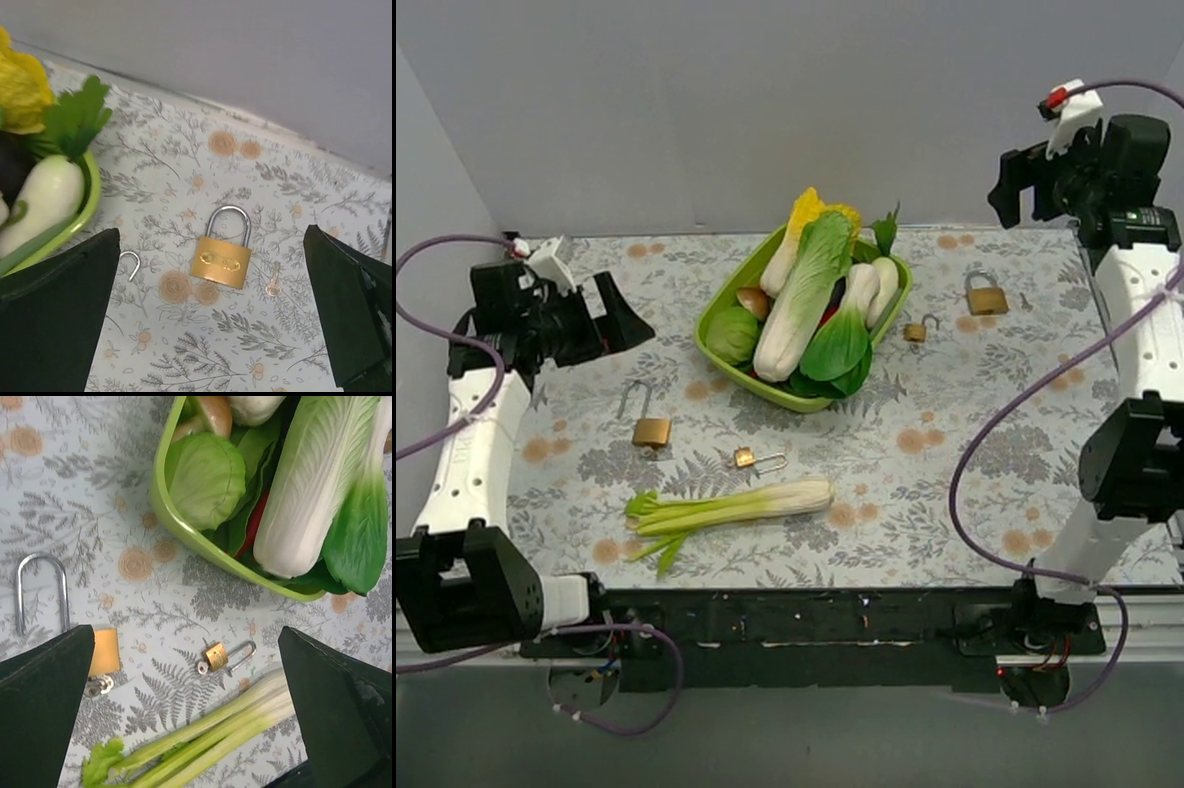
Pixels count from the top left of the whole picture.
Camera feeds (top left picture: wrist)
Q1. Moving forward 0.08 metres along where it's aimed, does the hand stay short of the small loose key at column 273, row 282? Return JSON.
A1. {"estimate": true}

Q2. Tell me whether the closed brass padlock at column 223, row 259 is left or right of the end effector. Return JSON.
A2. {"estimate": "right"}

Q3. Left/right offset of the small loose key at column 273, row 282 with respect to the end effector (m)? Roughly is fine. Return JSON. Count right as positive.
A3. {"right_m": 0.07}

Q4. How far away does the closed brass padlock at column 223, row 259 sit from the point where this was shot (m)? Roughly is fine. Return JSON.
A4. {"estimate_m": 0.40}

